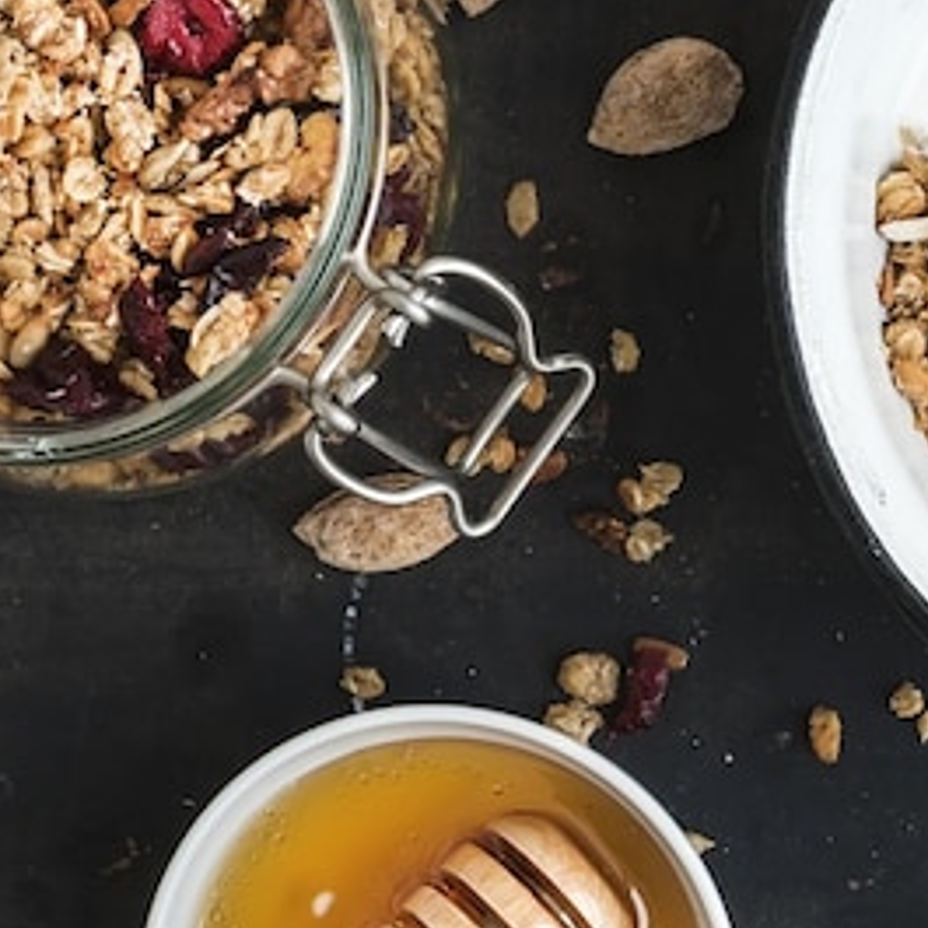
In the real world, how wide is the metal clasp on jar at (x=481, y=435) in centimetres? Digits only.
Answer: 3.3
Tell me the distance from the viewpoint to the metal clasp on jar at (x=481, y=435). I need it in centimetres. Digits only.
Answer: 53.5
